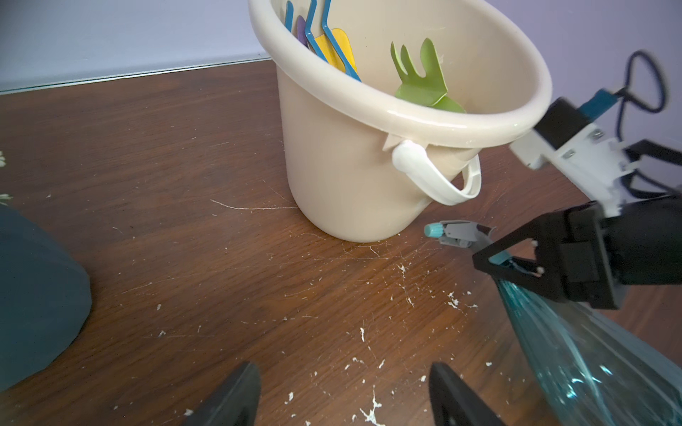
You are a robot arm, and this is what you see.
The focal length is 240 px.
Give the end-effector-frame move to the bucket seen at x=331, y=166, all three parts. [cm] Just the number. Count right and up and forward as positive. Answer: [-0.7, +4.6, +11.6]
